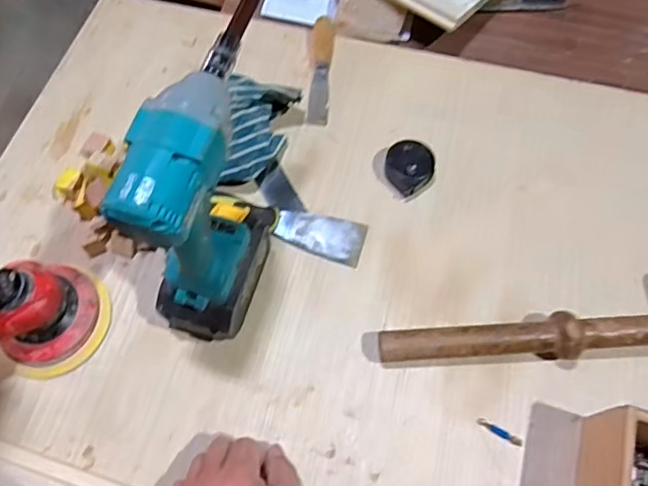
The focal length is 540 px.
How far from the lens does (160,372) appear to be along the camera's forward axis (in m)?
0.53

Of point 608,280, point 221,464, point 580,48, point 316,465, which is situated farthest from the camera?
point 580,48

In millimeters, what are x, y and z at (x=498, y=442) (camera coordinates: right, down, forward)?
(160, 182, 511)

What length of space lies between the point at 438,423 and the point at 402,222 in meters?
0.21

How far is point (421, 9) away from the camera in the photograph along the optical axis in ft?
2.24

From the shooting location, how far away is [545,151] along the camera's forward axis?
2.077 feet

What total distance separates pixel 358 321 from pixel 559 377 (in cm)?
19.9

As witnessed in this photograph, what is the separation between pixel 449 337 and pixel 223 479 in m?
0.24

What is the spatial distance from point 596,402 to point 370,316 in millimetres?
225

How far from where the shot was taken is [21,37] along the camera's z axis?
5.813 ft

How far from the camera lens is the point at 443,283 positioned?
570 mm

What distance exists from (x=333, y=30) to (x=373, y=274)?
33.5 cm

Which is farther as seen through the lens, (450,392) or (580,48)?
(580,48)

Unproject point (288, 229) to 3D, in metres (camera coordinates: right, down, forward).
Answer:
(-0.039, -0.016, 0.586)

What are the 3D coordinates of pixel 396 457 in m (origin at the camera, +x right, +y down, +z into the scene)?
(0.066, 0.194, 0.505)

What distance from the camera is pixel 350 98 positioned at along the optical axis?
661 millimetres

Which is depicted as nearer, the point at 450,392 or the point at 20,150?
the point at 450,392

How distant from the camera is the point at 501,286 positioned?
567 mm

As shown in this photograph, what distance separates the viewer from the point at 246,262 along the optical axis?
50.5 centimetres

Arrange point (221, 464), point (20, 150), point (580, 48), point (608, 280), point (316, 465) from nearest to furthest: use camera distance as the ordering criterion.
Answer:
point (221, 464), point (316, 465), point (608, 280), point (20, 150), point (580, 48)

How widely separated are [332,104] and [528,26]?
29.5 centimetres

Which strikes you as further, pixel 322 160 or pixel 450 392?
pixel 322 160

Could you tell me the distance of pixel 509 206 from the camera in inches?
23.85
